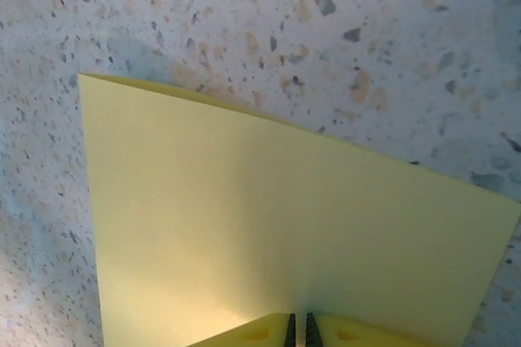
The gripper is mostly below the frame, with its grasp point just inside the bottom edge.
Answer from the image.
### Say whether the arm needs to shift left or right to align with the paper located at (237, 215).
Left

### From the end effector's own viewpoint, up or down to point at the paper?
Up

